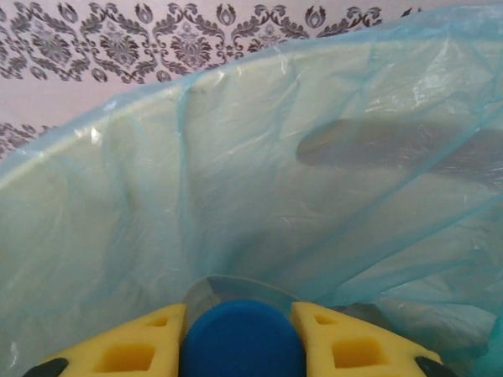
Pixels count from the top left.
<question>How far do you have to raise or lower the gripper, in its own frame, to point straight at the bin located at 218,161?</question>
<answer>0.034 m up</answer>
<question>How far forward along the approach axis does the bin located at 218,161 sit relative to the gripper's fingertips?</question>
<answer>0.041 m</answer>
<question>How far is the blue cap located at 243,351 from my fingertips?</question>
<answer>0.018 m</answer>
